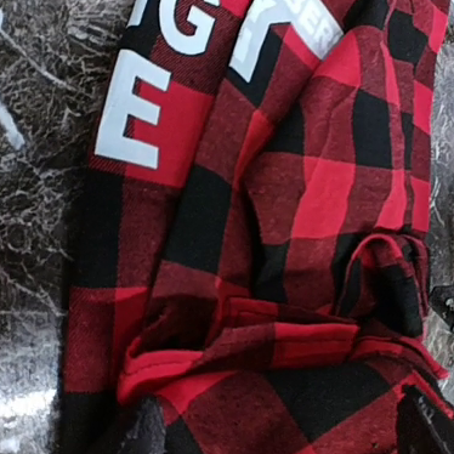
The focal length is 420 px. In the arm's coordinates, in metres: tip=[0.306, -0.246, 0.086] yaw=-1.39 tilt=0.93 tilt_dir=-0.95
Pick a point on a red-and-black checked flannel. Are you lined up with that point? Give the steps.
Red-and-black checked flannel: pixel (249, 293)
Spot straight below the gripper: (154, 349)
Offset right in the picture ≈ 0.055 m
Offset up in the picture ≈ 0.006 m
Picture right, in the arm's axes = (cos(yaw), sin(yaw)) = (cos(-1.39), sin(-1.39)) = (0.180, -0.984)
Picture up, in the arm's axes = (-sin(yaw), cos(yaw)) = (0.984, 0.180)
Move = offset right × picture right + offset up × picture up = 0.055 × (0.180, -0.984) + 0.006 × (0.984, 0.180) = (0.016, -0.053) m
Goal = tip + move = (0.306, -0.246) + (0.016, -0.053) = (0.322, -0.299) m
Distance to move = √(0.016² + (-0.053)²) = 0.055 m
Lined up (within 0.02 m)? 0.055 ≥ 0.02, so no
